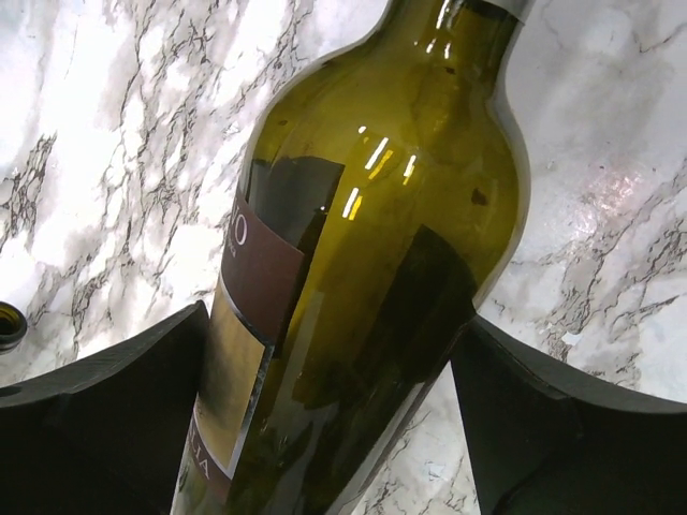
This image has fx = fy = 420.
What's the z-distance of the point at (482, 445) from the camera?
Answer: 0.111 metres
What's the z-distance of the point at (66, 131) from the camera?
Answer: 0.251 metres
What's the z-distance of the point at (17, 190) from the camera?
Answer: 0.260 metres
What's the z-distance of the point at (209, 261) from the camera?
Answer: 0.234 metres
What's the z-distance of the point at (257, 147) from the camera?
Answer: 0.104 metres
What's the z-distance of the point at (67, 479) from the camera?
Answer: 0.072 metres
